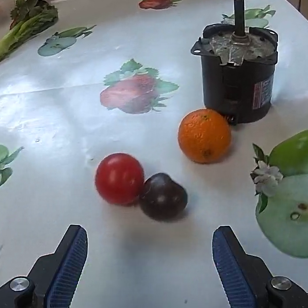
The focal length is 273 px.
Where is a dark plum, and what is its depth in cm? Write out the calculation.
Position in the image: (163, 196)
Endpoints: (144, 184), (181, 214)
Span in pixels = sqrt((181 - 144)^2 + (214 - 184)^2) = 48 px
Actual span: about 2.7 cm
Depth = focal length * actual span / span in pixels = 273 * 2.7 / 48 = 15.4 cm
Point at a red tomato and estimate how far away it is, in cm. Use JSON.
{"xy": [120, 179], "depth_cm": 15.6}
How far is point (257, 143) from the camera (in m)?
0.19
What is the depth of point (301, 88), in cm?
19.4
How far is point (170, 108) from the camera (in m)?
0.23
